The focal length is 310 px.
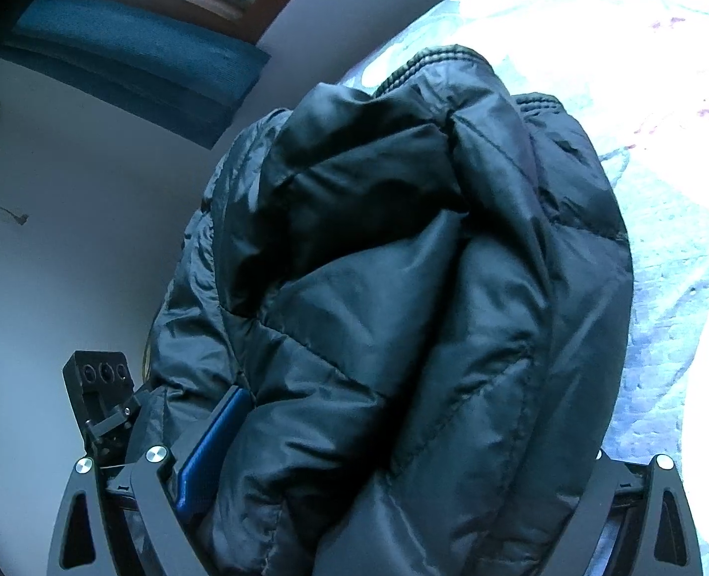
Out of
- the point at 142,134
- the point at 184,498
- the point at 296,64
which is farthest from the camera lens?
the point at 142,134

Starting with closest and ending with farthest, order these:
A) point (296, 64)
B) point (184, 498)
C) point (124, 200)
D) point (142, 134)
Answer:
point (184, 498), point (296, 64), point (142, 134), point (124, 200)

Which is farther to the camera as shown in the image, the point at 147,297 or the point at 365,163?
the point at 147,297

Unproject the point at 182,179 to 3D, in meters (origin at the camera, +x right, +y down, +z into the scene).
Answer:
(-0.629, -0.399, 0.934)

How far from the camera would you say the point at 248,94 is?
65.1 cm

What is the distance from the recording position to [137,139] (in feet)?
2.534

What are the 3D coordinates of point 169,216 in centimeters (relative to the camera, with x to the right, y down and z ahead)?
(-78.3, -30.7, 109.0)

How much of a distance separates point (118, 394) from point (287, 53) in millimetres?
726

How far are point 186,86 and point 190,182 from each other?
1.515 ft

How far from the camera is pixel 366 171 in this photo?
81 mm

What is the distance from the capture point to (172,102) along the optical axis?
0.561 meters

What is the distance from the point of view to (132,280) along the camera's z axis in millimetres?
980

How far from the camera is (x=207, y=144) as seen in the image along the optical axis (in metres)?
0.705

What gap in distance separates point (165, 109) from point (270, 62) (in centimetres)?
29.7

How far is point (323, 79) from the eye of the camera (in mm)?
584

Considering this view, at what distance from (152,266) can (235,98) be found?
0.772m

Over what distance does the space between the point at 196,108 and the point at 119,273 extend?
0.742 metres

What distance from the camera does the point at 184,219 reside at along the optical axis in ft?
3.686

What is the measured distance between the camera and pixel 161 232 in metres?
1.068

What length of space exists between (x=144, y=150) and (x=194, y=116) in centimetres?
39.8

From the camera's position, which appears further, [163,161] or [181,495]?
[163,161]

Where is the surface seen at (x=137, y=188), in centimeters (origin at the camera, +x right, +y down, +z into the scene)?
(-90.5, -42.2, 98.0)
